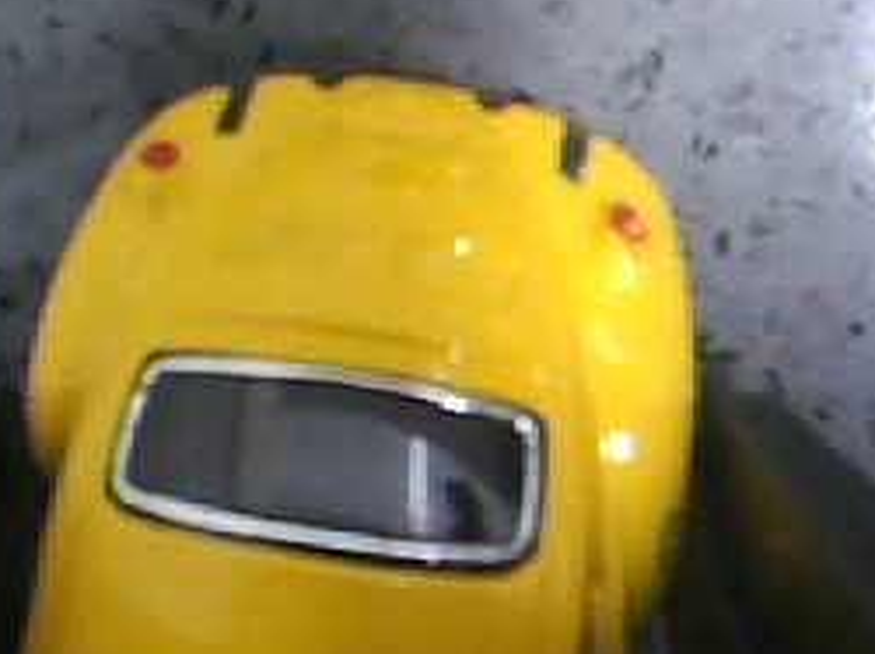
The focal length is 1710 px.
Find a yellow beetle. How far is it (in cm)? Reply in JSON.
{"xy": [362, 368], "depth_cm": 10.3}
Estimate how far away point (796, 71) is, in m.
0.126
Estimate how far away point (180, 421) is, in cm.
10.3
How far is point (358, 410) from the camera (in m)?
0.102
